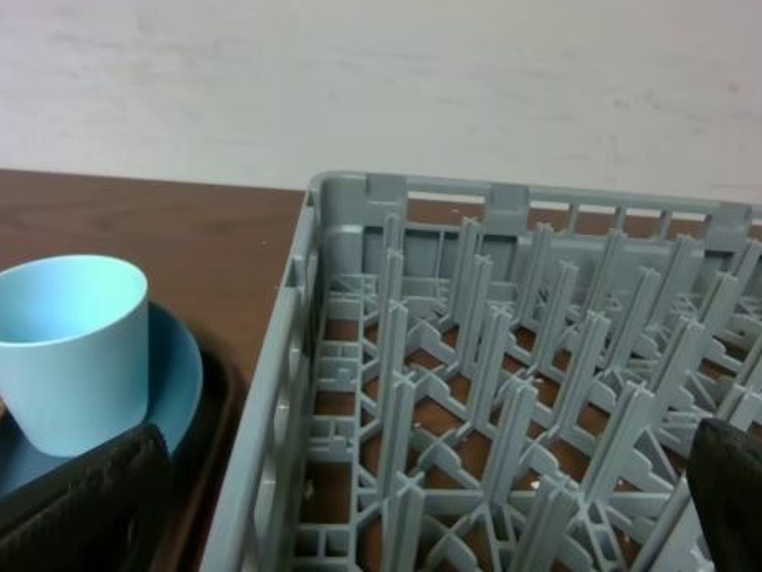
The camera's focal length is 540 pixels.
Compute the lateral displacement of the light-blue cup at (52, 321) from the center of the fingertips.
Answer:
192 millimetres left or so.
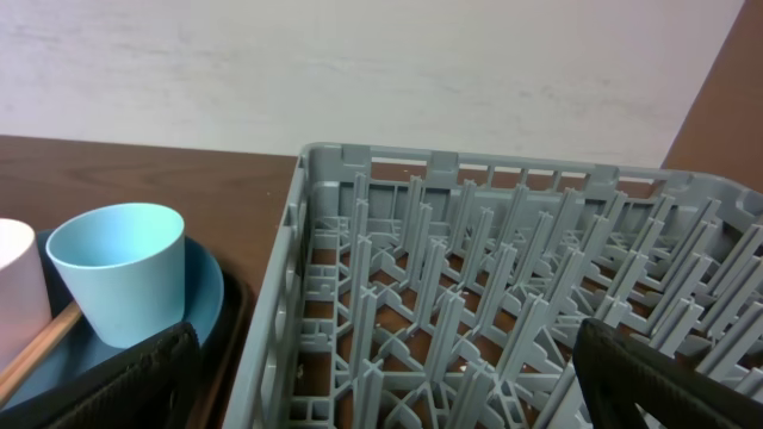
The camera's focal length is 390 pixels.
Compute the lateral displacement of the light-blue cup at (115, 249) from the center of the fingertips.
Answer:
192 millimetres left or so.
